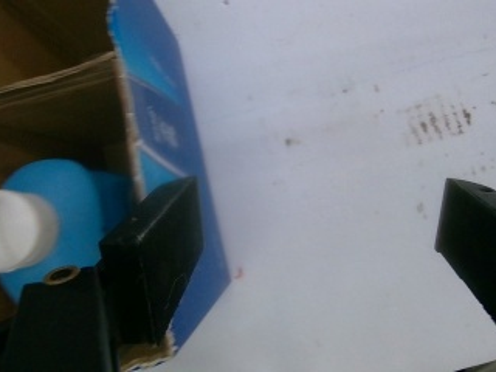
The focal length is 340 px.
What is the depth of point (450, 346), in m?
0.324
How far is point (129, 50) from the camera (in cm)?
18.0
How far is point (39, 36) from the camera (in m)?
0.267
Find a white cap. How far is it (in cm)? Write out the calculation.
Pixel: (6, 219)
Endpoints: (8, 191), (8, 270)
Size in pixels = 270 − 191 = 79 px
Actual size ≈ 3.1 cm
Distance = focal length × actual size / size in pixels = 340 × 3.1 / 79 = 13.3 cm
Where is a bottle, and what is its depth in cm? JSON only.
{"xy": [34, 225], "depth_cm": 13.4}
